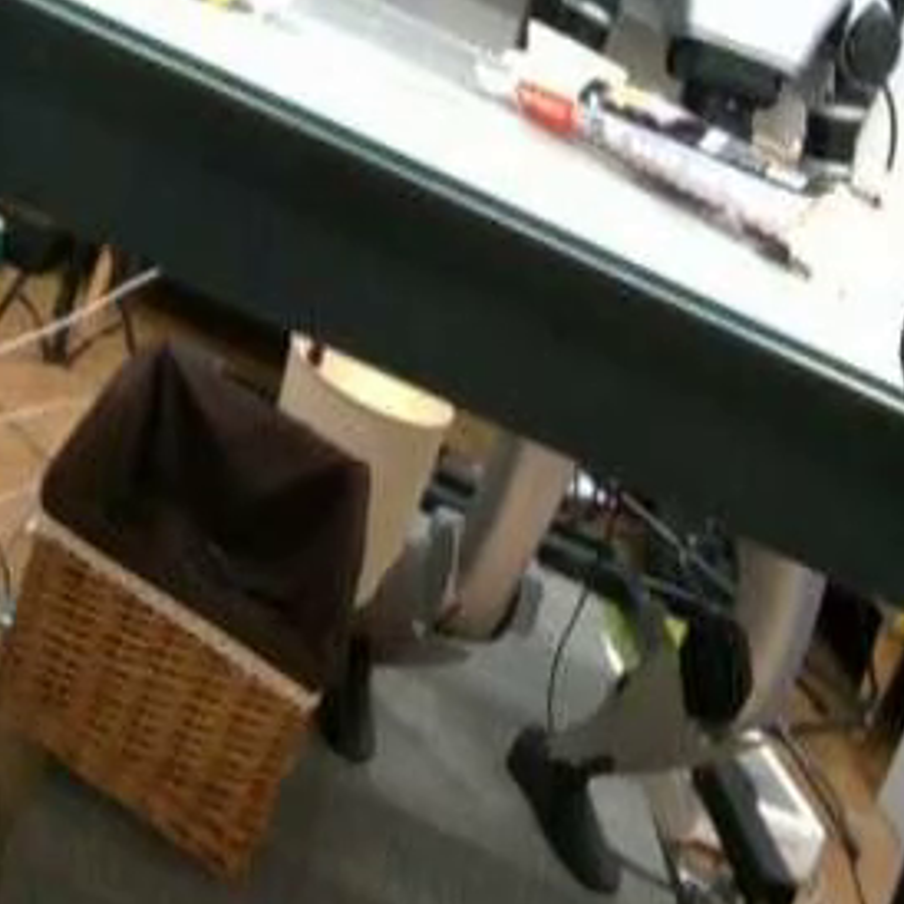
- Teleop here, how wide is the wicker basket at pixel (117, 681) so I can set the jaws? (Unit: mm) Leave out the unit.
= 184
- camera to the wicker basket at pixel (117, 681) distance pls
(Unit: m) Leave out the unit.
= 1.032
